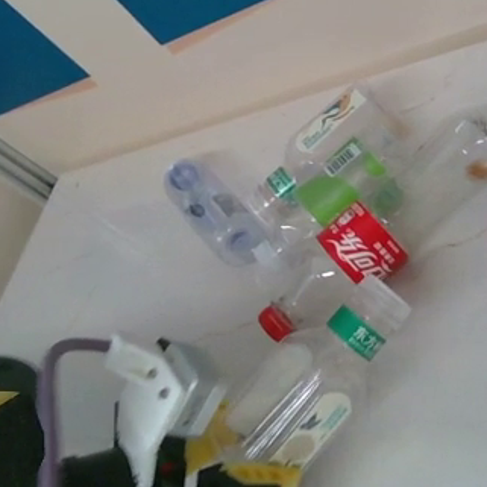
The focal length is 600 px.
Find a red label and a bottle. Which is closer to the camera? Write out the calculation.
Red label: pixel (358, 241), depth ≈ 45.4 cm
Bottle: pixel (304, 392), depth ≈ 40.2 cm
Comparison: 40.2 < 45.4
Answer: bottle
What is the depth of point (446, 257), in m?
0.48
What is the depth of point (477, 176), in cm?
50.3
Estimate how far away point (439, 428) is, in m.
0.40
